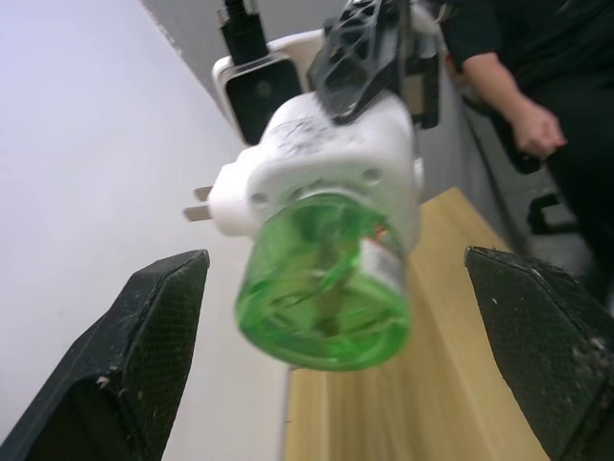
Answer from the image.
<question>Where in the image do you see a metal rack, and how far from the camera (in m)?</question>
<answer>I can't see the metal rack here.</answer>
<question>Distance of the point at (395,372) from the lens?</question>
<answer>approx. 0.364 m</answer>
